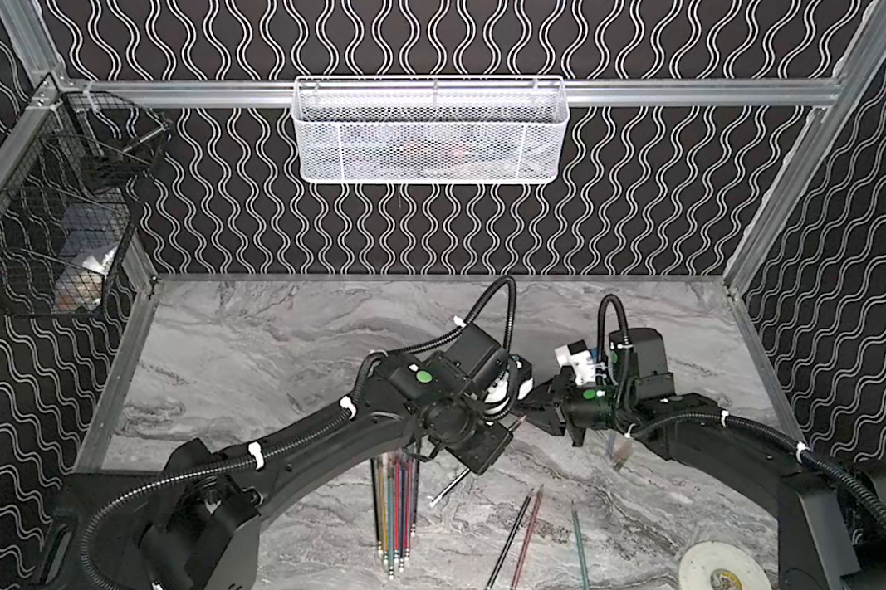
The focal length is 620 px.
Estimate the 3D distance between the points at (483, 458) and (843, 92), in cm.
79.0
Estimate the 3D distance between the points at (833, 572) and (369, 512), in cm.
60.2
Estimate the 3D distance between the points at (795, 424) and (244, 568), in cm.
100.3
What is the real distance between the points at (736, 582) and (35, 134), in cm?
115.2
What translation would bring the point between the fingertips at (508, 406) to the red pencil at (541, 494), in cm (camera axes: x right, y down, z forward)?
6.1, 14.1, 6.2
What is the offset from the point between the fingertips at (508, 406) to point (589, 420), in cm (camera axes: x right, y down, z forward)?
9.0, 0.9, -8.7
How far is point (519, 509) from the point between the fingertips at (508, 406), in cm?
16.6
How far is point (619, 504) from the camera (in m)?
0.938
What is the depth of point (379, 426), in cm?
55.6
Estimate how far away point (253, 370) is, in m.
1.092
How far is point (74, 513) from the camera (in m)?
0.856
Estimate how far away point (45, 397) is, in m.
0.939
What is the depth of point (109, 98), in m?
0.940
